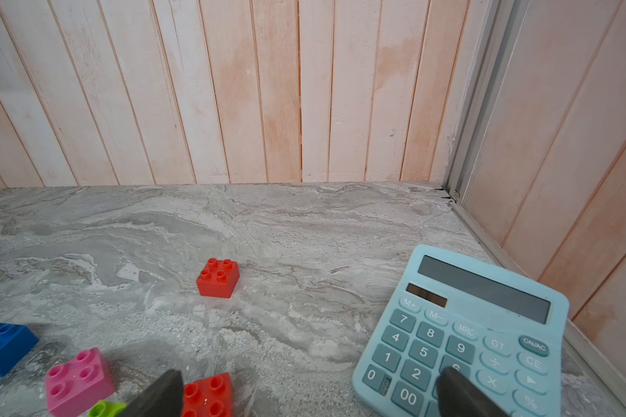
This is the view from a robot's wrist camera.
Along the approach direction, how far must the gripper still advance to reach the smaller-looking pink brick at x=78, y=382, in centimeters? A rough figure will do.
6cm

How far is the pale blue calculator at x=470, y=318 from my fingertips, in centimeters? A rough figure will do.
17cm

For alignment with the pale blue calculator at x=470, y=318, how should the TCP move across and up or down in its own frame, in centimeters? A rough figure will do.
right: 13cm, down: 6cm

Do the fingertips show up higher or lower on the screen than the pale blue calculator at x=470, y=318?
lower

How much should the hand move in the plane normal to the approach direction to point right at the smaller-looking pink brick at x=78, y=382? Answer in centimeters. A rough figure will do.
left: 17cm, down: 8cm

